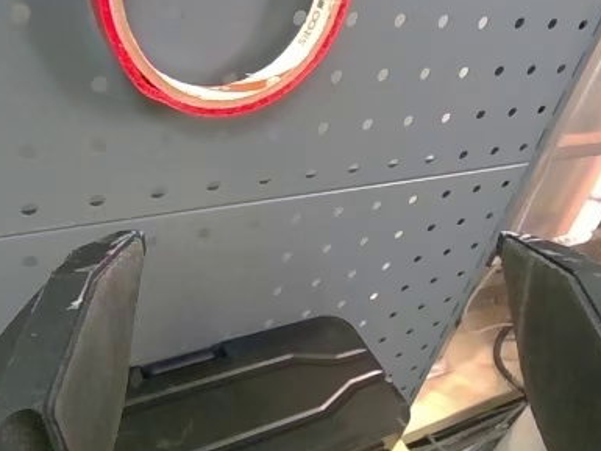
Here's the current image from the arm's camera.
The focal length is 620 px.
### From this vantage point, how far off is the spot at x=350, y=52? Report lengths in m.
0.257 m

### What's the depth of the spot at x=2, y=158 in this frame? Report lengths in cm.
20.8 cm

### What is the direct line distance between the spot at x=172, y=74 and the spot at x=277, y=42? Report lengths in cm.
4.3 cm

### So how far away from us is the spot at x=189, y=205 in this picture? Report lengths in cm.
26.3 cm

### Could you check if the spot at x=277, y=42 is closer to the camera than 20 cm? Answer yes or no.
no

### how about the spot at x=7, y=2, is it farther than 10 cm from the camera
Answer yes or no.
yes

